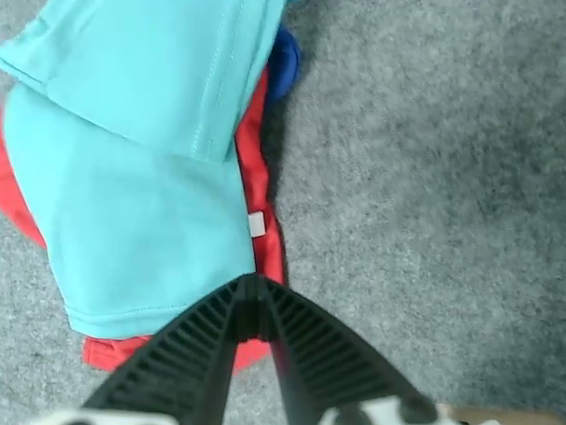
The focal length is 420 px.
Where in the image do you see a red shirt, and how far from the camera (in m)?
(254,189), 0.240 m

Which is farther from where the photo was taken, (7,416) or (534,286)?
(7,416)

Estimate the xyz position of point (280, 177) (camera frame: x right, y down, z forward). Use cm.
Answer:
(-0.1, -2.2, 25.9)

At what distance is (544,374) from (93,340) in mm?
275

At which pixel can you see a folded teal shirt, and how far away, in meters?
(144, 194), 0.222 meters

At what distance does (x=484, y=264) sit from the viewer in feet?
0.73

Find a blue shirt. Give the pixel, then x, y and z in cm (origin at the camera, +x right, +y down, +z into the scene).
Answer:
[286, 58], at (0.2, -8.3, 22.8)

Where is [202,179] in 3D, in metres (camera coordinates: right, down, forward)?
(-0.043, -0.017, 0.222)

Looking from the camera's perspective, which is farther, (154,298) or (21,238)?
(21,238)

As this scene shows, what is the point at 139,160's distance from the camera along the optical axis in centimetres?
21.4

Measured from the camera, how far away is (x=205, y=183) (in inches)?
8.77

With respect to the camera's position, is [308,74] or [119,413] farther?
[308,74]

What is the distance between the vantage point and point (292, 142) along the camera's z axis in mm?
257

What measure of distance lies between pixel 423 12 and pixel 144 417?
24.1 cm

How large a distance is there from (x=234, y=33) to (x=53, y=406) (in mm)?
290

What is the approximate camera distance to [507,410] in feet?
0.71

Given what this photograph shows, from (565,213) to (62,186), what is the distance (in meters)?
0.26

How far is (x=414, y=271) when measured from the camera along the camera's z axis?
23.4 centimetres

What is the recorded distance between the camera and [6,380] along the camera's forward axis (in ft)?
1.06

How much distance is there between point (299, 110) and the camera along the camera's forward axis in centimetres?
25.7
